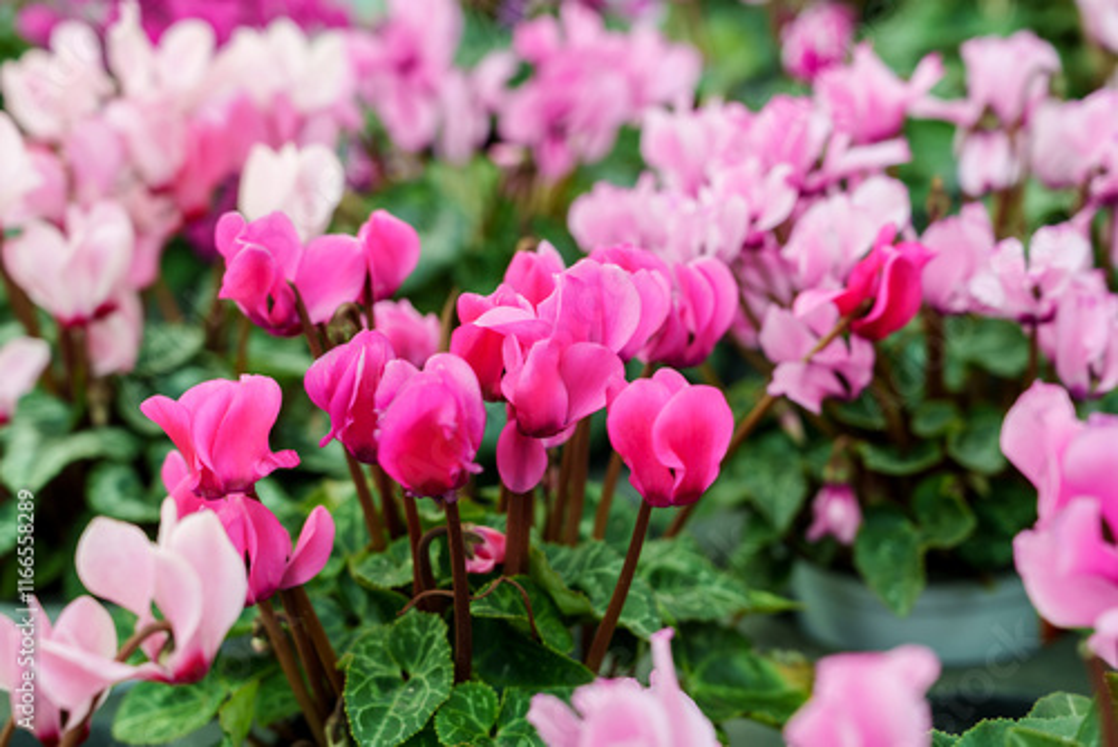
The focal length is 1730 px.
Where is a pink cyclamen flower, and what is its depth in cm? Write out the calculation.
Pixel: (168, 587)
Endpoints: (103, 517), (220, 647)
Span in pixels = sqrt((220 - 103)^2 + (647 - 517)^2) = 175 px
Physical span ≈ 4.9 cm
Depth = focal length * physical span / span in pixels = 1730 * 4.9 / 175 = 48.4 cm
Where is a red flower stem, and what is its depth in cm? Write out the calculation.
Pixel: (759, 417)
Endpoints: (665, 537), (859, 309)
Span in pixels = sqrt((859 - 665)^2 + (537 - 309)^2) = 299 px
Physical span ≈ 11.2 cm
Depth = focal length * physical span / span in pixels = 1730 * 11.2 / 299 = 64.8 cm
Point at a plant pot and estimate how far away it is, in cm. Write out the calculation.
Pixel: (929, 620)
Endpoints: (797, 598), (1038, 629)
Span in pixels = sqrt((1038 - 797)^2 + (629 - 598)^2) = 243 px
Physical span ≈ 11.3 cm
Depth = focal length * physical span / span in pixels = 1730 * 11.3 / 243 = 80.4 cm
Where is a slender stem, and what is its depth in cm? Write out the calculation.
Pixel: (459, 596)
Endpoints: (452, 502), (466, 681)
Span in pixels = sqrt((466 - 452)^2 + (681 - 502)^2) = 180 px
Physical span ≈ 6.0 cm
Depth = focal length * physical span / span in pixels = 1730 * 6.0 / 180 = 57.7 cm
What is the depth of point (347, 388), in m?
0.52
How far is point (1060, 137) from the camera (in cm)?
76.6
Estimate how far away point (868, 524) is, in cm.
78.2
